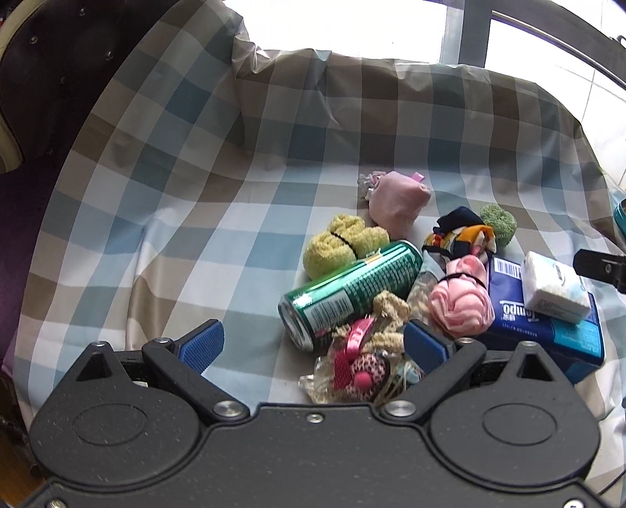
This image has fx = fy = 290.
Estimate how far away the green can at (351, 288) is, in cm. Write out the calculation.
True span: about 4.5 cm
Edge pixels: (341, 269), (365, 314)
Apparent span = sqrt((365 - 341)^2 + (314 - 269)^2) = 51 px
Depth = focal length * true span / apparent span = 290 * 4.5 / 51 = 25.6 cm
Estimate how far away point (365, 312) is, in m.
0.242
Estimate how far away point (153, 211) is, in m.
0.398
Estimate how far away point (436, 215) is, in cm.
39.7
